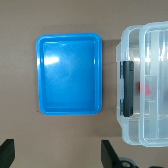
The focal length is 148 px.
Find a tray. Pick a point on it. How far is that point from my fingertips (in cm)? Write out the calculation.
Where the fingertips would meet: at (57, 148), depth ≈ 16.4 cm
Tray: at (41, 75), depth ≈ 62.5 cm
Forward = object depth − fingertip depth = 62.5 − 16.4 = 46.1 cm
Right of the fingertips ≈ -9.7 cm
Down from the fingertips ≈ -13.5 cm
Distance = √(forward² + right² + down²) = √(46.1² + (-9.7)² + (-13.5)²) = 49.0 cm
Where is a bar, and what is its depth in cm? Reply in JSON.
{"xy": [128, 89], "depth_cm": 46.1}
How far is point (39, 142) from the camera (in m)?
0.69
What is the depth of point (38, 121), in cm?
67.3
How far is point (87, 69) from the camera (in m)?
0.63
